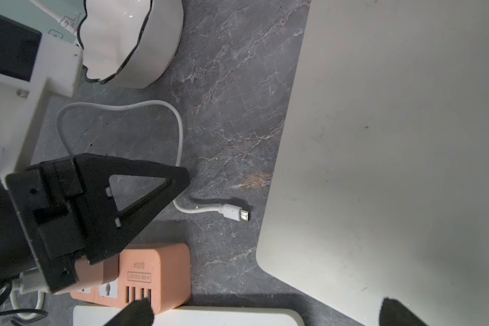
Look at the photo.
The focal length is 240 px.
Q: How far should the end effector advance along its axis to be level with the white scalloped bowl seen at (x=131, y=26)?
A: About 26.8 cm, forward only.
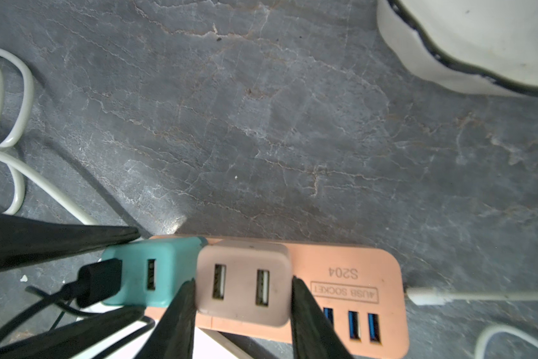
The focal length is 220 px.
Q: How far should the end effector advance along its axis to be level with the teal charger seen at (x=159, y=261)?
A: About 0.6 cm, forward only.
